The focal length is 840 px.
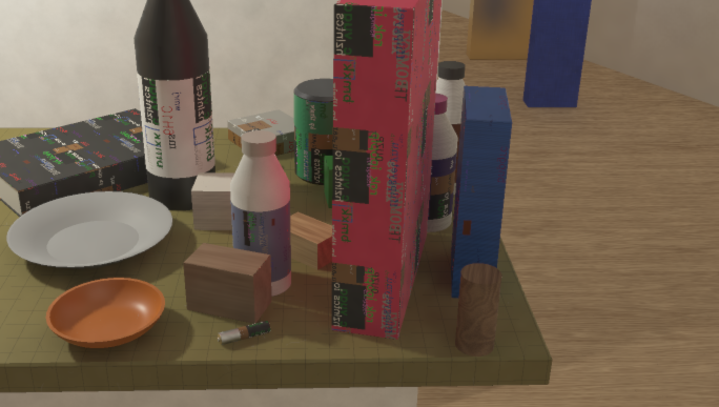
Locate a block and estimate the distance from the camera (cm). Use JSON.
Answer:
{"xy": [228, 282], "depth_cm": 72.6}

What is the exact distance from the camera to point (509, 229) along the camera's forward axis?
2.438m

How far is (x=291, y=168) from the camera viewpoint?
3.395 feet

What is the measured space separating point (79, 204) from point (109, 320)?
21.5cm

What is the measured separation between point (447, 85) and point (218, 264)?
1.149 ft

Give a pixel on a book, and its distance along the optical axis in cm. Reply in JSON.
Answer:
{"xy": [64, 161], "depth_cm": 95.5}

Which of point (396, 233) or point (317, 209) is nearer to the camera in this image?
point (396, 233)

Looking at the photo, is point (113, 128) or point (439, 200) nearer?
point (439, 200)

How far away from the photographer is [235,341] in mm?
712

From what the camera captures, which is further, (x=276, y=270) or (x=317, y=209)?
(x=317, y=209)

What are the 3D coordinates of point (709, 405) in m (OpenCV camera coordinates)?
(0.726, 0.419, 1.764)

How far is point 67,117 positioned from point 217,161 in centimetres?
47.4

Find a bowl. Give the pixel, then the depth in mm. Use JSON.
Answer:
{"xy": [105, 312], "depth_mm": 741}

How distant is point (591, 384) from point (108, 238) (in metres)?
1.267

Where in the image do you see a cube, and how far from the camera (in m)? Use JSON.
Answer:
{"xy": [211, 202], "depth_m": 0.874}

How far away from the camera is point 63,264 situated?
79.3 centimetres

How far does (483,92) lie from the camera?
767 millimetres

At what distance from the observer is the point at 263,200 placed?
0.732 metres

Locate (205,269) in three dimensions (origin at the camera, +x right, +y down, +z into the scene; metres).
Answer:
(-0.133, 0.057, 0.728)

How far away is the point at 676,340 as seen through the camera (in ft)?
6.458

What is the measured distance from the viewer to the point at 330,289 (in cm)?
79.0
